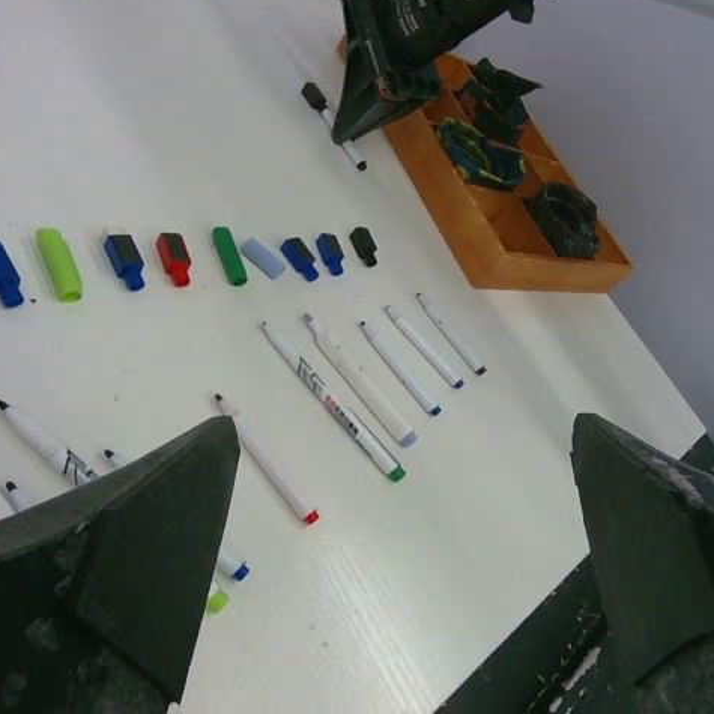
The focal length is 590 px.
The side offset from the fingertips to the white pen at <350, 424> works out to three centimetres left.
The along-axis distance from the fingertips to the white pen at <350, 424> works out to twelve centimetres.
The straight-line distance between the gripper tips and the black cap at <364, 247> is thirty-four centimetres.
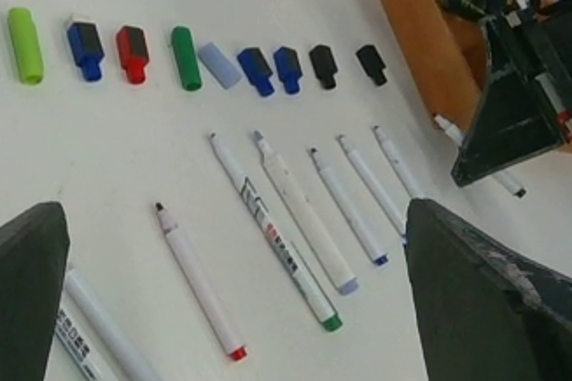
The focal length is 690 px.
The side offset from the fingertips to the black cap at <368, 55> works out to ten centimetres right.
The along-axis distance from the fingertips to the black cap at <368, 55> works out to thirty-one centimetres.
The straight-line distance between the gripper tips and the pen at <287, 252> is twenty-four centimetres.
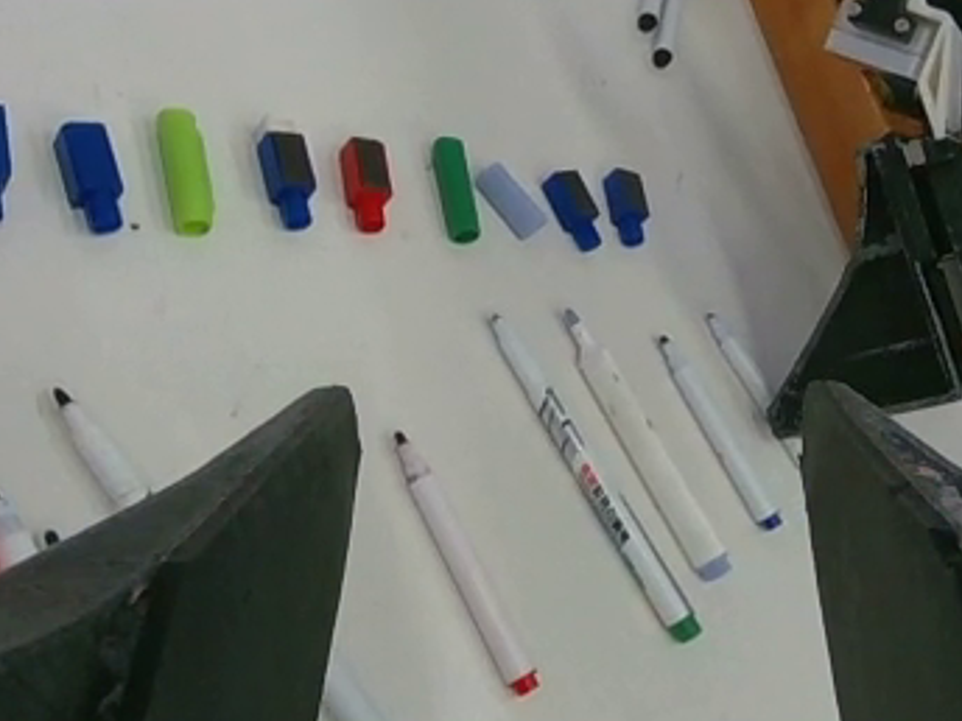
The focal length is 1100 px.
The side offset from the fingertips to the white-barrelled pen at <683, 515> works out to four centimetres right.
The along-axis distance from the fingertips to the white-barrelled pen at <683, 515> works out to ten centimetres.
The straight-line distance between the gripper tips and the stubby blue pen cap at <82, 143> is twenty-three centimetres.
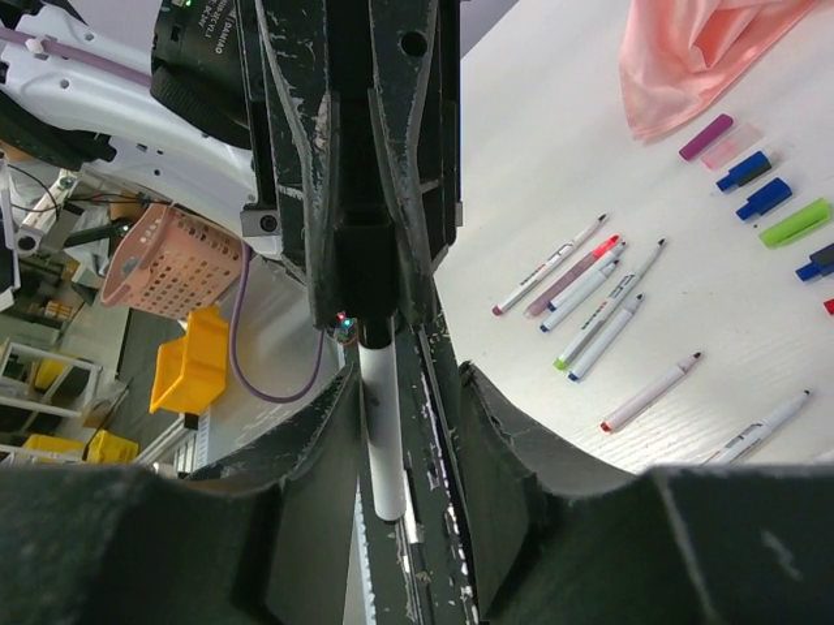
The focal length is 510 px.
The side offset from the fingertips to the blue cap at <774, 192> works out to twenty-five centimetres right.
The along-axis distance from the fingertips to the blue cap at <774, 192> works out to twenty-one centimetres.
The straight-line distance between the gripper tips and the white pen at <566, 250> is thirty-five centimetres.
